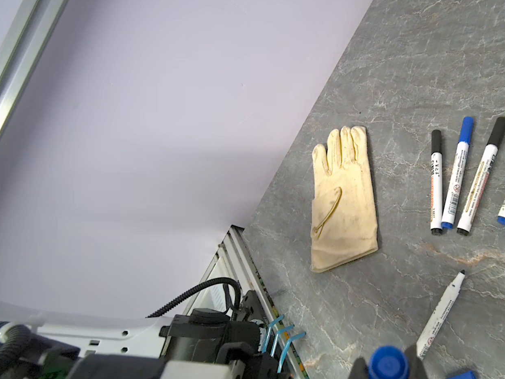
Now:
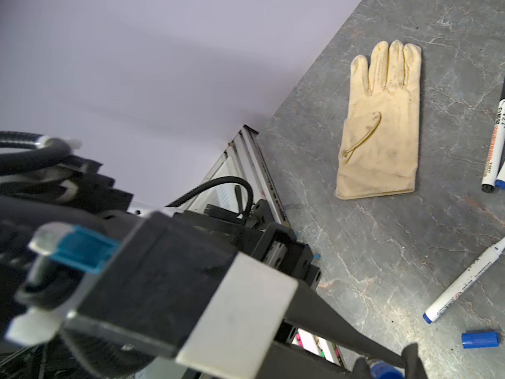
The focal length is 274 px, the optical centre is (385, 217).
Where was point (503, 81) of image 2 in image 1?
[431, 139]
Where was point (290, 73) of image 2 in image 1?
[266, 171]
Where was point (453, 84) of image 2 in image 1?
[395, 150]
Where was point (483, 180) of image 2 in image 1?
[431, 225]
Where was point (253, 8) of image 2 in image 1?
[225, 130]
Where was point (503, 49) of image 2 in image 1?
[427, 113]
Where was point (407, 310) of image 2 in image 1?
hidden
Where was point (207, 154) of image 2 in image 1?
[199, 260]
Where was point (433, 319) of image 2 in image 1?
hidden
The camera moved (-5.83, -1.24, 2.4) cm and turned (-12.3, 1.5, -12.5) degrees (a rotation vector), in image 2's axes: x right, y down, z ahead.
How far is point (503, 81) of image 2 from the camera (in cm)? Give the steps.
Same point in image 1: (431, 139)
Lens distortion: small, but non-square pixels can throw off triangulation
Estimated depth ≈ 33.6 cm
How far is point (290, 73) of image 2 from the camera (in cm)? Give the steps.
Same point in image 1: (266, 171)
Lens distortion: small, but non-square pixels can throw off triangulation
Estimated depth ≈ 58.4 cm
